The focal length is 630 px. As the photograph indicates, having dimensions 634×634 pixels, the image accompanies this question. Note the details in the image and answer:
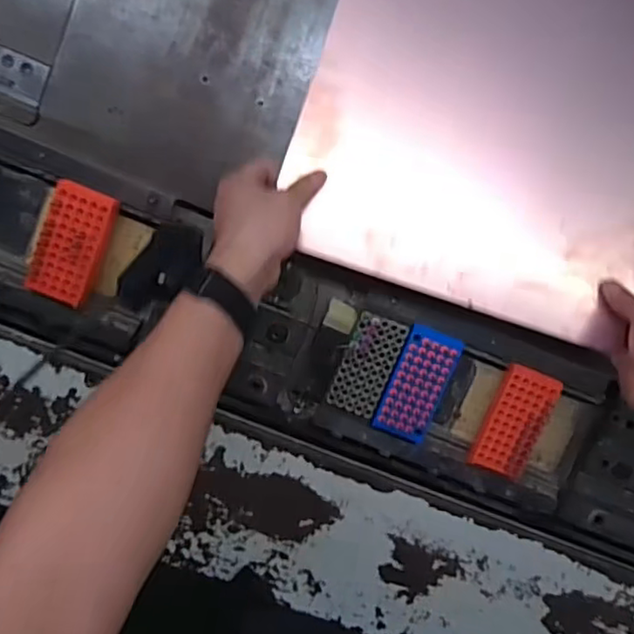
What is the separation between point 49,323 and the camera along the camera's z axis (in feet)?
2.182

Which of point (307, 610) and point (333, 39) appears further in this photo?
point (307, 610)

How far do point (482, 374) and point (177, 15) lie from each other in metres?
0.469

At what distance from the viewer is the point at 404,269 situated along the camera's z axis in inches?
22.36

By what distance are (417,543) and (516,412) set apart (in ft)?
0.536

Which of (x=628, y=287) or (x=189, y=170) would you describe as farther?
(x=189, y=170)

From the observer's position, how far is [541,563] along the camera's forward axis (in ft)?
2.010

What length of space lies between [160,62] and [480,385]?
456 mm

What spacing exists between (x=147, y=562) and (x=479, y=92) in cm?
48.7

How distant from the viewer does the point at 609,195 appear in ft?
1.875

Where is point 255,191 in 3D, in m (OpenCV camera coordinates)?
(-0.045, -0.099, 0.505)

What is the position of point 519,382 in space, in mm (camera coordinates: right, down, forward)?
(208, 67, 623)

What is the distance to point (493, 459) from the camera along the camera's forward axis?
63.6 centimetres

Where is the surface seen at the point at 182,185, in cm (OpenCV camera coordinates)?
(-12.7, -12.9, 63.4)

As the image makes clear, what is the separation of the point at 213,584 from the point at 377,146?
459 mm

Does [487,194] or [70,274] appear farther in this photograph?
[70,274]

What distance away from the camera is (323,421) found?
0.663 metres

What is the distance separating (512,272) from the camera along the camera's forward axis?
56.5cm

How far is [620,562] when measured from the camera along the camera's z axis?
0.625 m

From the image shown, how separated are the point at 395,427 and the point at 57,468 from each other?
35.3cm

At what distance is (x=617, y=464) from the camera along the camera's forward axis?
642 mm
